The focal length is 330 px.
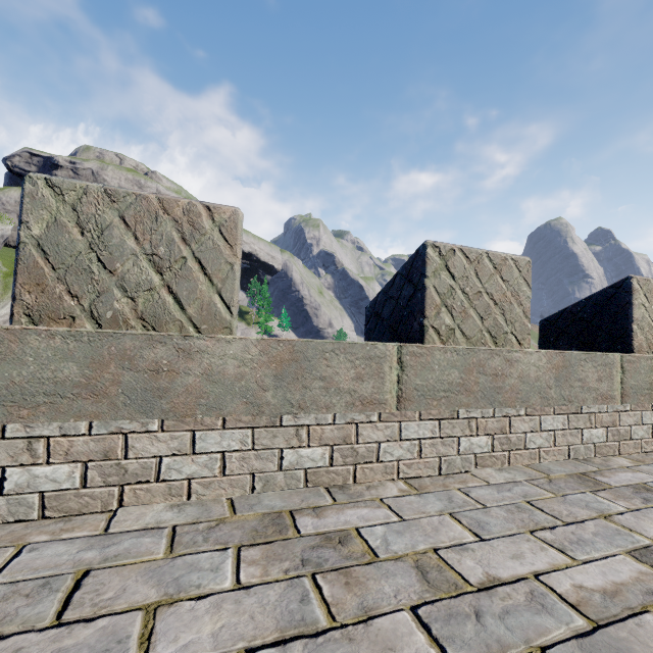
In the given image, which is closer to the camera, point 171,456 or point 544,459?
point 171,456

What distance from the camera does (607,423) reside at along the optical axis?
3.36 m

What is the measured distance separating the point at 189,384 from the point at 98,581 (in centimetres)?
99

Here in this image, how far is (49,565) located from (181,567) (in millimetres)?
564

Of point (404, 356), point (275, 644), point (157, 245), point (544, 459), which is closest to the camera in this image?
point (275, 644)

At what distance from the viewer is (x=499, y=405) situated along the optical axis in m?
2.88

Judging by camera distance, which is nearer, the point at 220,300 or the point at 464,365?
the point at 220,300

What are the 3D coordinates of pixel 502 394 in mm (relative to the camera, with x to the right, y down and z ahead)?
(1563, 603, 2900)

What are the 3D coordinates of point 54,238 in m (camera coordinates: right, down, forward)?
(-1.74, -0.56, 2.09)

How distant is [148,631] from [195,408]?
1089 mm

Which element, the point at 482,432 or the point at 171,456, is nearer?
the point at 171,456

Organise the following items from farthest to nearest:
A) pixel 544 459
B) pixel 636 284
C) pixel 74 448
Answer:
pixel 636 284 → pixel 544 459 → pixel 74 448

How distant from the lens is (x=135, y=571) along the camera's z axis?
142 centimetres

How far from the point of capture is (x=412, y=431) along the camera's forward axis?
260cm

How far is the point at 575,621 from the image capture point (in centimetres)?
126

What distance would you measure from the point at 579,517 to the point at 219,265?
116 inches

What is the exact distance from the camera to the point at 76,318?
211cm

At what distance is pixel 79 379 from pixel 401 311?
2.66 metres

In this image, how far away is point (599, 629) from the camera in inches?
48.3

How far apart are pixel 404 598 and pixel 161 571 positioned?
3.43 ft

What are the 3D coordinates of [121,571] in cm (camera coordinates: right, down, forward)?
(-89, 107, 142)

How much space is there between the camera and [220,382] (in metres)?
2.13

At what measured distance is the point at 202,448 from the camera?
209 cm
